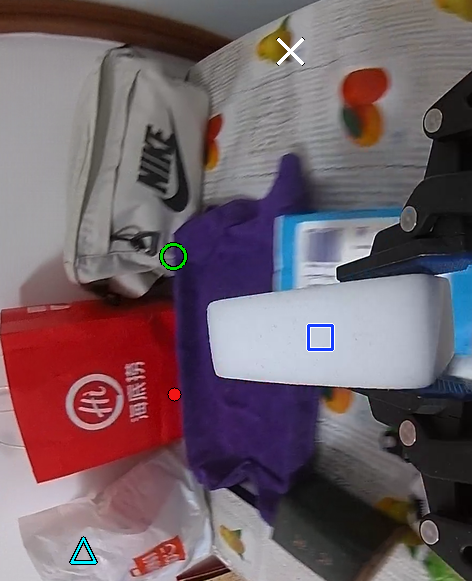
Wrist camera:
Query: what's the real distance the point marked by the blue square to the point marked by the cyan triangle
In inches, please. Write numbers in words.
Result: Twenty inches.
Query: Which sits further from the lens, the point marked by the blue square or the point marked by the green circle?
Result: The point marked by the green circle.
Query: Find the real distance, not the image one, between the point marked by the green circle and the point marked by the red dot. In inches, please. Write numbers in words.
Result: Eight inches.
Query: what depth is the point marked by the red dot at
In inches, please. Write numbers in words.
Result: Nineteen inches.
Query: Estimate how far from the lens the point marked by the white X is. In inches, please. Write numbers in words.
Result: Twelve inches.
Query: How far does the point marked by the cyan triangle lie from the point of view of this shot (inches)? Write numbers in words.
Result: Thirteen inches.
